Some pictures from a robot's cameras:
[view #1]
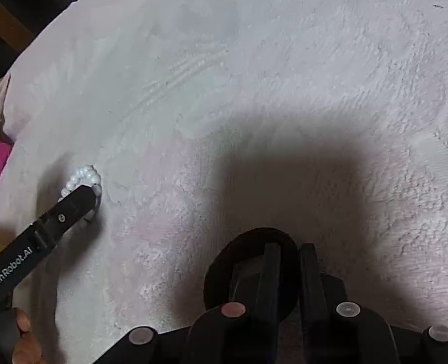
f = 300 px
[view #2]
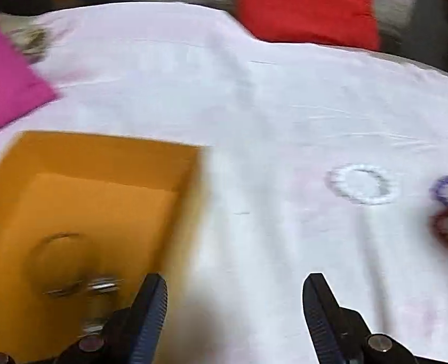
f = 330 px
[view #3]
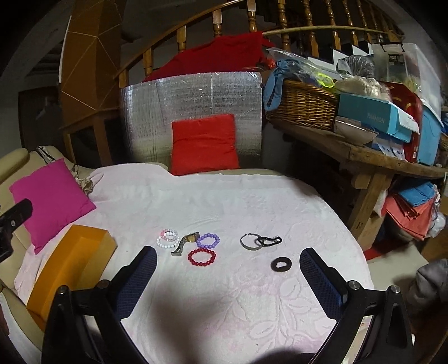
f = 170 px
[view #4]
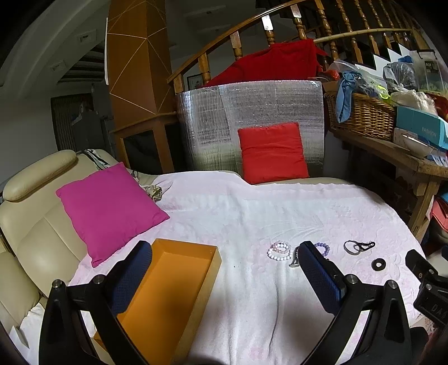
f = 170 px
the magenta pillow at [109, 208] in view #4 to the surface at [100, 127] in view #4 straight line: 449 cm
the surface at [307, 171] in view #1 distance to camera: 14 cm
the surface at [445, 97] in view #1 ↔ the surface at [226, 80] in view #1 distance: 14 cm
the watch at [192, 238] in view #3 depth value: 46 cm
